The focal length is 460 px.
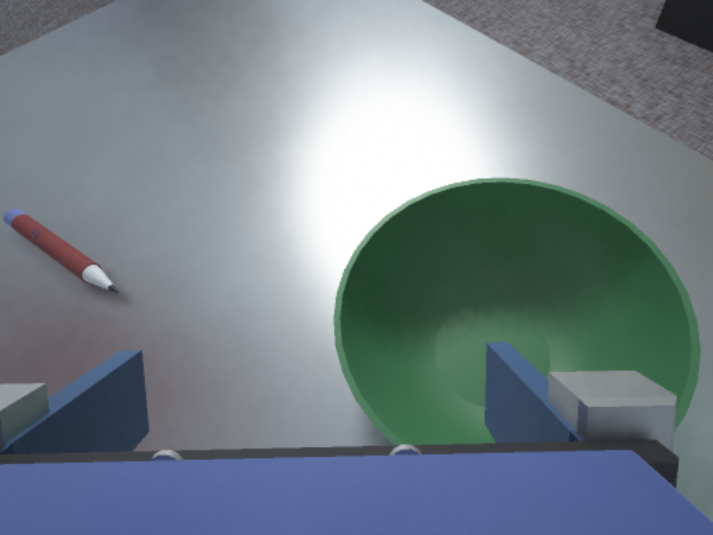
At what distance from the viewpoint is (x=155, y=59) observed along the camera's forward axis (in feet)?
1.48

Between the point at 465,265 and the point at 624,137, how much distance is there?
0.15 meters

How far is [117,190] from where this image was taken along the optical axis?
359 mm

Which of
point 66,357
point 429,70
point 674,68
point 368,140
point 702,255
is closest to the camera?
point 702,255

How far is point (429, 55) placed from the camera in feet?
1.27

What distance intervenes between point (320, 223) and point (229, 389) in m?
0.12

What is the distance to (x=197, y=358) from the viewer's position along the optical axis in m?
0.27

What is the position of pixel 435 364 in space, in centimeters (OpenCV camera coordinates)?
(4.1, 5.1, 24.1)

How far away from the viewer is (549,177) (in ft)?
0.98

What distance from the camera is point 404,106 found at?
357 millimetres

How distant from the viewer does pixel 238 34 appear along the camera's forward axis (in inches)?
17.79

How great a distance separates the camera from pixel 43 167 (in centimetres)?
38.8

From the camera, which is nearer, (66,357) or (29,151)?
(66,357)

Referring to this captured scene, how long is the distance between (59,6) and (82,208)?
86.81 inches

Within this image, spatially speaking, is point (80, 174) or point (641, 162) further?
point (80, 174)

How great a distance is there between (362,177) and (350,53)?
0.491ft

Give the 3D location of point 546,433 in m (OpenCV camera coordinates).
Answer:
(0.033, 0.029, 0.080)

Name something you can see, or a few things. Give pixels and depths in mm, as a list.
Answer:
- bowl (503, 289): 255 mm
- marker (57, 248): 315 mm
